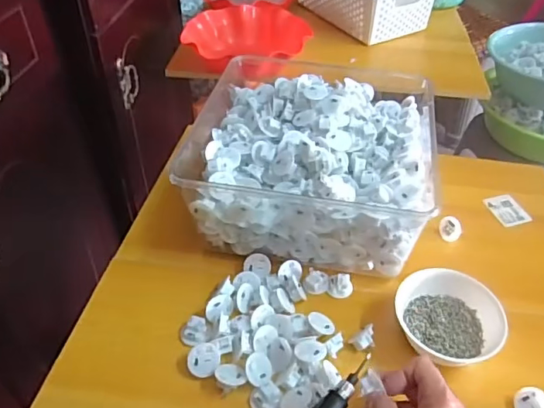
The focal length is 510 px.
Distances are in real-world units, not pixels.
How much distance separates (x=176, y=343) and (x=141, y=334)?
0.138 feet

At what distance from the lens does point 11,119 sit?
25.15 inches

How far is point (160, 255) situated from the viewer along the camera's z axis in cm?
65.2

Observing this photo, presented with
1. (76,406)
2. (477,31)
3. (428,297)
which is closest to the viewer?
(76,406)

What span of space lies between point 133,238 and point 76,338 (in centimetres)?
14.7

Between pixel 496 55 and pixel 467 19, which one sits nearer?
pixel 496 55

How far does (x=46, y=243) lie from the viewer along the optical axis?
2.535ft

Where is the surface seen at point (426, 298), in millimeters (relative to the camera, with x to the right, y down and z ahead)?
(184, 110, 596)

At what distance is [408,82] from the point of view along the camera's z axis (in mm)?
739

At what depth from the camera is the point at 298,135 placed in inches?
25.56

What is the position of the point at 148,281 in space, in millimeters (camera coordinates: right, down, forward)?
(-144, 90, 626)

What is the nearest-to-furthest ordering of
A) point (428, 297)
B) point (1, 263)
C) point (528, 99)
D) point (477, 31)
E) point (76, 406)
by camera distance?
1. point (76, 406)
2. point (428, 297)
3. point (1, 263)
4. point (528, 99)
5. point (477, 31)

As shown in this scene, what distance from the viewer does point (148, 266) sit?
0.639 metres

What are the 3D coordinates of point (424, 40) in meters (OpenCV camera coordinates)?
(0.322, -0.344, 1.021)

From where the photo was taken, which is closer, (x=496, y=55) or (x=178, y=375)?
(x=178, y=375)

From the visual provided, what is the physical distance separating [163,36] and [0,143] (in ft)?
1.539

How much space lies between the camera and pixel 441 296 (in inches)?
23.56

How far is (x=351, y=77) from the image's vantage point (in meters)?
0.749

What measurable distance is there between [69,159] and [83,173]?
5.3 centimetres

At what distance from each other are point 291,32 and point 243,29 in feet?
0.317

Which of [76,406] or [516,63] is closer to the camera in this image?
[76,406]

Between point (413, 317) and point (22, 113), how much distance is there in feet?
1.761

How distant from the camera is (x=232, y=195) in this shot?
1.993 ft
